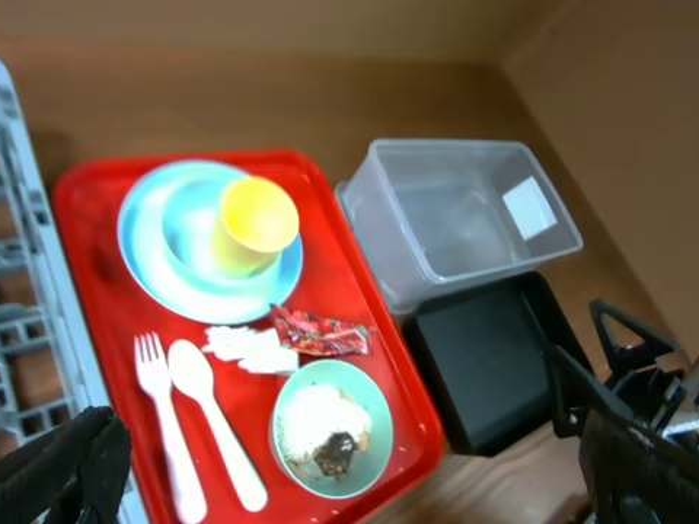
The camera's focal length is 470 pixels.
Range to point x=356, y=449? Depth: 442 millimetres.
For the log: distance between point x=476, y=322 and point x=344, y=136? The distance is about 317 millimetres.
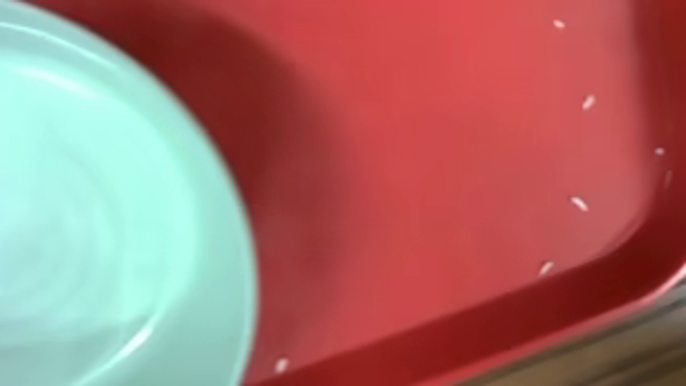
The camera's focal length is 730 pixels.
Range to point x=516, y=234? Depth: 217 millimetres.
For the log: distance between point x=427, y=230 and point x=516, y=234? The distance is about 29 millimetres.
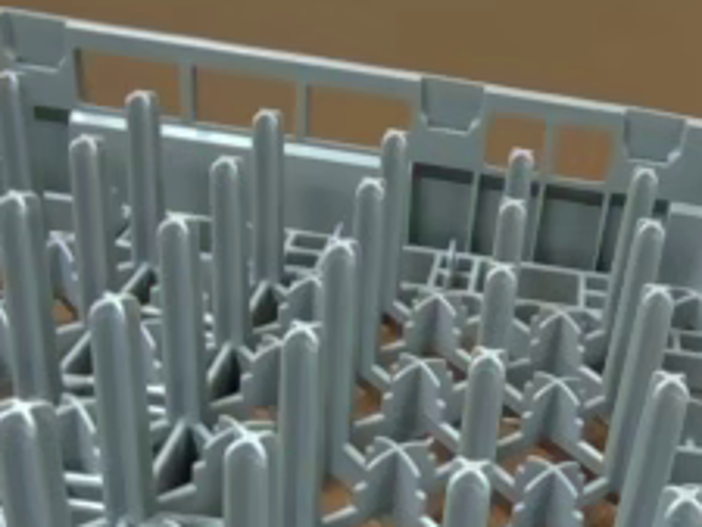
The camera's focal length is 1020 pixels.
Range to point x=319, y=469? Depth: 315 millimetres.
For the log: distance between point x=369, y=35 and point x=422, y=194? The distance is about 149 millimetres.
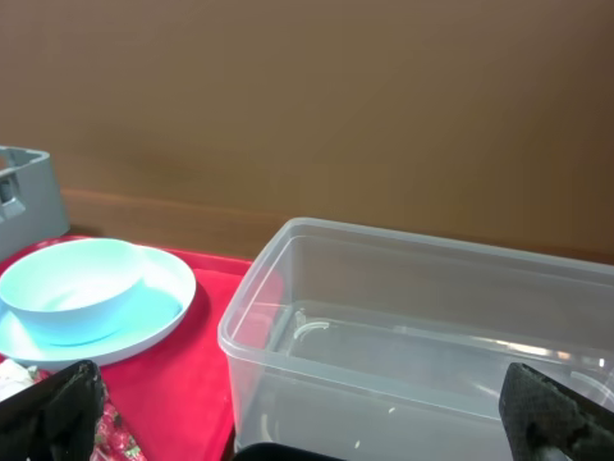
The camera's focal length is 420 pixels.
Range to point x=462, y=118? Depth: 496 millimetres.
For the log: distance between point x=310, y=81 and point x=365, y=296? The distance is about 282 millimetres.
